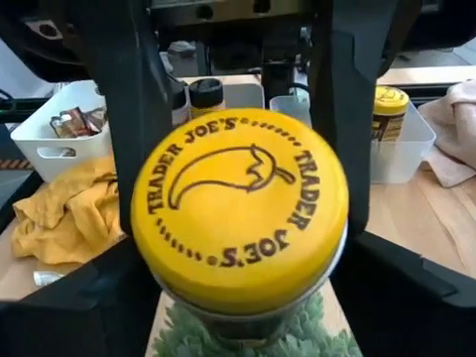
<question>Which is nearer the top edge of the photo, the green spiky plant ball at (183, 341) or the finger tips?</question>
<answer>the finger tips</answer>
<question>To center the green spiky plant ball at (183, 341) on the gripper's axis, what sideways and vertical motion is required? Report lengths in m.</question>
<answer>0.024 metres left, then 0.074 metres down</answer>
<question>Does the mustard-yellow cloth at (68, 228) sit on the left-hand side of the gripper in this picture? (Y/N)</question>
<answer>Y</answer>
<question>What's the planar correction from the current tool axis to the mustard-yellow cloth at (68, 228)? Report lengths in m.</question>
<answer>0.163 metres left, then 0.116 metres down</answer>
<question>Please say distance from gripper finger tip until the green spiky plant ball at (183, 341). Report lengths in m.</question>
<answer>0.082 metres</answer>
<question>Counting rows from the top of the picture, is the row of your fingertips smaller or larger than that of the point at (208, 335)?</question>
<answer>smaller</answer>
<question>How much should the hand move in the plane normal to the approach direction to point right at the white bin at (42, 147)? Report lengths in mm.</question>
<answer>241 millimetres left, then 59 millimetres down</answer>
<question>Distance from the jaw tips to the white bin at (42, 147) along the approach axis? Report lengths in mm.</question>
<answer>328 millimetres</answer>
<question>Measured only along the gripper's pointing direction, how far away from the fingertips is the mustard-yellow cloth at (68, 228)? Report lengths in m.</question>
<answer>0.207 metres</answer>
